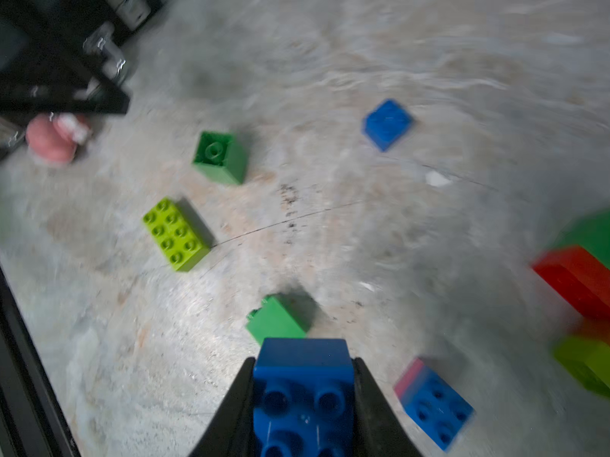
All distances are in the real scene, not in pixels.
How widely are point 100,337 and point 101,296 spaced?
35 millimetres

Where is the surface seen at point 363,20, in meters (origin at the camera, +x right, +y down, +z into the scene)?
(0.065, -0.218, 0.289)

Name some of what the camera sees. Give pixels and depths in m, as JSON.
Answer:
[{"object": "blue brick", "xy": [302, 389], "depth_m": 0.078}]

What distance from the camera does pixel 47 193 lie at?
27.7 centimetres

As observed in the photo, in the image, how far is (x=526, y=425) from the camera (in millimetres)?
201

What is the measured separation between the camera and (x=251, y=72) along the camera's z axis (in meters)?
0.29

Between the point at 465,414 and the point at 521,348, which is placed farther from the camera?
the point at 521,348

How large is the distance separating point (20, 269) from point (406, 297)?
38.8 cm

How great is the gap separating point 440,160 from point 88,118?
15.39 inches

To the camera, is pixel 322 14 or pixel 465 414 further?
pixel 322 14

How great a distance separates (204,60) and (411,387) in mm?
366

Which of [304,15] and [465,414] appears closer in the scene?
[465,414]

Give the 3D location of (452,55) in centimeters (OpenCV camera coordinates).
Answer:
(15.4, -16.9, 27.2)

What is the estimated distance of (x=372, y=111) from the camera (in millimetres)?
265

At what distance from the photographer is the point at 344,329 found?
0.22m

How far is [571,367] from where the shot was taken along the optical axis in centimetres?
19.3

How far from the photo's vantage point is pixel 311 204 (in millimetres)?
250

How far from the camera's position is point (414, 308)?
22.4cm
